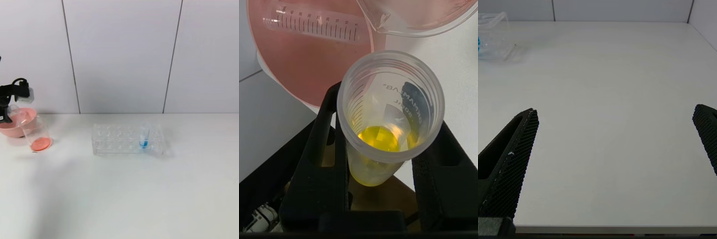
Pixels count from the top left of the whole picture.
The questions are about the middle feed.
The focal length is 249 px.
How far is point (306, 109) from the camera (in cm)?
77.8
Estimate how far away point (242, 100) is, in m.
0.454
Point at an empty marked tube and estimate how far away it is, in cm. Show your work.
Position in the image: (315, 26)
Edges: (314, 36), (319, 10)
Span in pixels = √((319 − 314)² + (36 − 10)²) = 26 px
Actual span ≈ 2.6 cm
Depth = focal length × actual span / span in pixels = 249 × 2.6 / 26 = 24.9 cm
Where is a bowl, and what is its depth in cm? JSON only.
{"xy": [303, 50], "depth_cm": 29.9}
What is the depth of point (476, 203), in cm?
6.7
